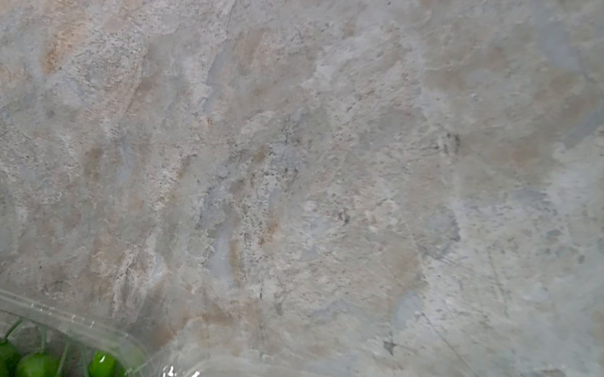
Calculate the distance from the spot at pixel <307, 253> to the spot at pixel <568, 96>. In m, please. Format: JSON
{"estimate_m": 0.118}

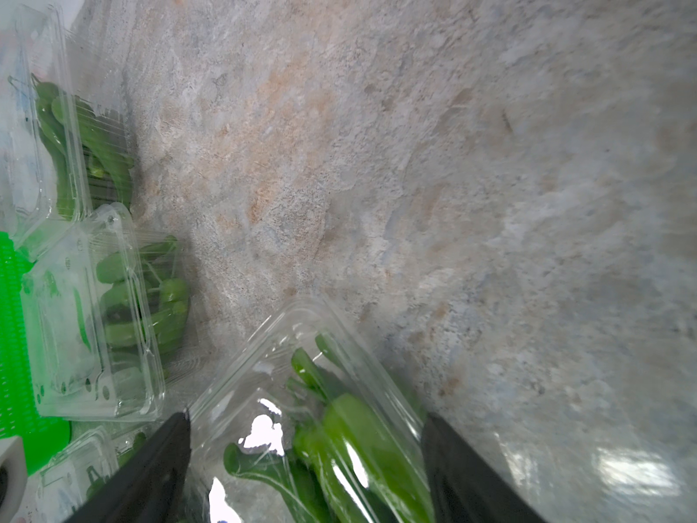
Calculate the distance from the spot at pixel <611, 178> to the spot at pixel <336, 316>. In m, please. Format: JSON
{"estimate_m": 0.130}

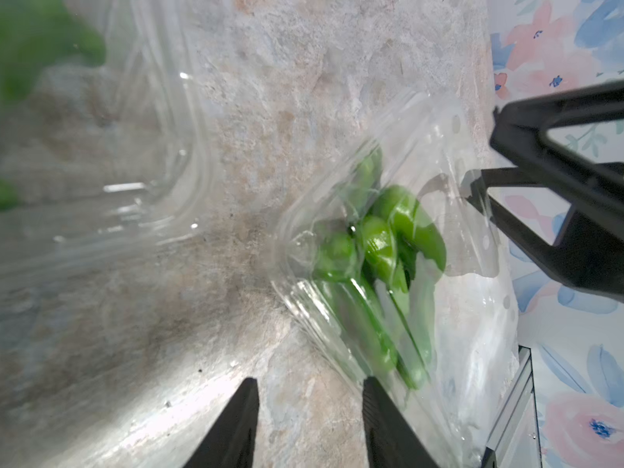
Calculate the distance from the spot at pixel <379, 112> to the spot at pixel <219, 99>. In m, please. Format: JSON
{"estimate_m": 0.126}

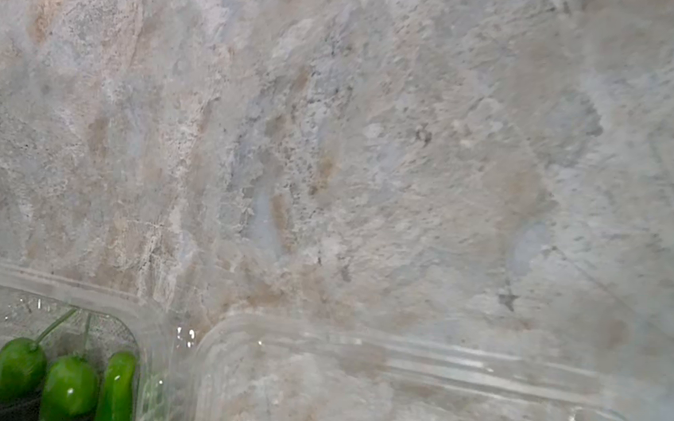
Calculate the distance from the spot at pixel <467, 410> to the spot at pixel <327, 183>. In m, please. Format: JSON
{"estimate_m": 0.083}

